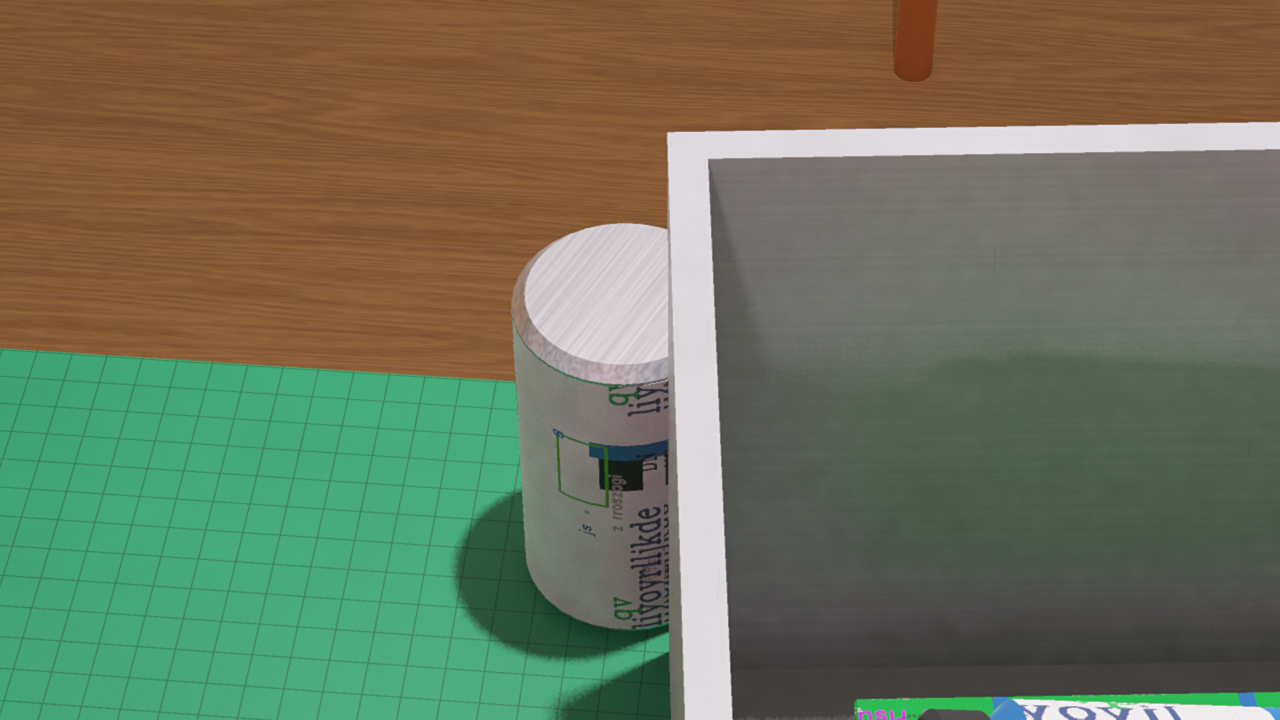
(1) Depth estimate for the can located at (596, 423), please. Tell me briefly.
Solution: Roughly 0.871 m.
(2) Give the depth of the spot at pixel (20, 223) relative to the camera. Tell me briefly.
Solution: Depth: 2.069 m.
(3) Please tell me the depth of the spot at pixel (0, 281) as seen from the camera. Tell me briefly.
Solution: Close to 2.031 m.
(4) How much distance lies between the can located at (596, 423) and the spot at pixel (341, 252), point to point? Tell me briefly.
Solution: It's about 1.195 m.
